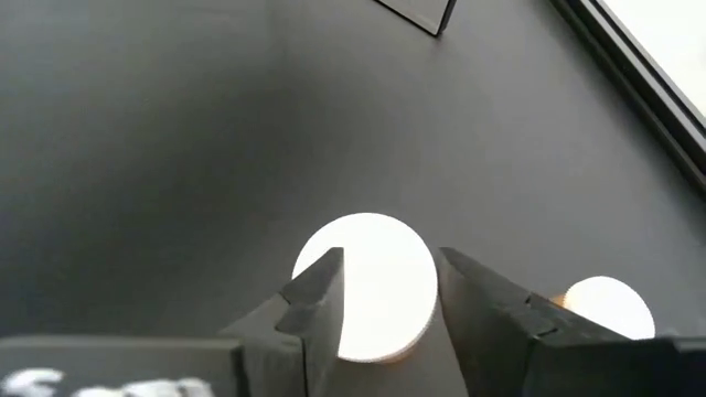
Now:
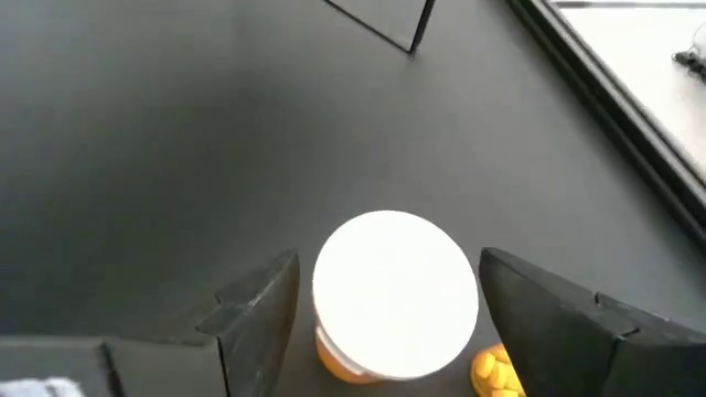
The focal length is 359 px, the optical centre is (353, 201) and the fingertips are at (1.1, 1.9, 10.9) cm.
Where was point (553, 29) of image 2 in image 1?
[583, 6]
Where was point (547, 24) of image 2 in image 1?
[578, 2]
